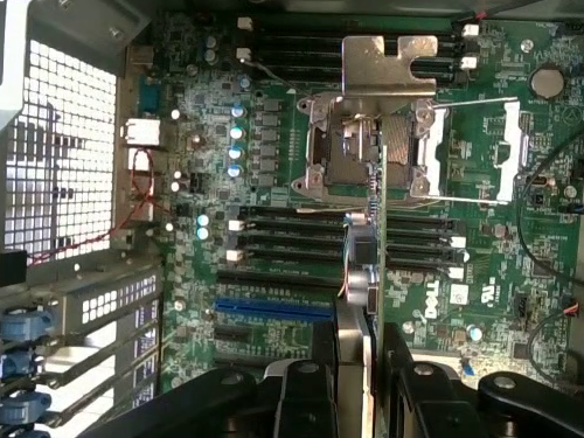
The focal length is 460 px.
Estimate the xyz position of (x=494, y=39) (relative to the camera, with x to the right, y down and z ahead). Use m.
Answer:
(0.133, -0.118, 0.291)

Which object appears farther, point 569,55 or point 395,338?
point 569,55

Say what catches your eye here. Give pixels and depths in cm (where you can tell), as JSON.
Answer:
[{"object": "gpu", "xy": [365, 276], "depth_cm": 15.2}, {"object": "processor socket", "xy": [367, 148]}, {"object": "motherboard", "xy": [485, 276], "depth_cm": 30.2}]

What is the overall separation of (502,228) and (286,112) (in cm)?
16.6

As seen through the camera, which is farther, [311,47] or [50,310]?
[311,47]

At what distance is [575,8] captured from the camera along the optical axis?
264 millimetres

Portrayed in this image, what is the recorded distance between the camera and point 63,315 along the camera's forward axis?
23.5cm

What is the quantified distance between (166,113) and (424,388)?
28.4 cm

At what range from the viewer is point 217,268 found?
0.34 m

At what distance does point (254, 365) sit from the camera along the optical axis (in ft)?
1.08

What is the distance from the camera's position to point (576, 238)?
0.29m

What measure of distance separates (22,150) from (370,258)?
174 millimetres

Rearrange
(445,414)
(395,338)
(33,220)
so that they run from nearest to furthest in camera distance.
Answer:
(445,414)
(395,338)
(33,220)

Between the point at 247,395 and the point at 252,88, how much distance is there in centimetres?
25.8

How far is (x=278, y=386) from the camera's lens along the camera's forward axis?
4.34 inches

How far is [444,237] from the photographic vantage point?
0.30m

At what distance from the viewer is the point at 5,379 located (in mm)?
228

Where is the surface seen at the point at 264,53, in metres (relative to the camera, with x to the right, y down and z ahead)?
(-0.019, -0.114, 0.315)
